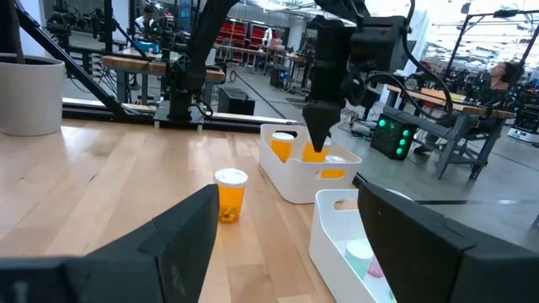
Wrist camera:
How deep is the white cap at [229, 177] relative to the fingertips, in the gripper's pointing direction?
0.240m
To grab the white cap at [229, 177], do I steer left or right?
Left
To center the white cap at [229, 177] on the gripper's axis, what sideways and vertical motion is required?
Left: 0.066m, down: 0.108m
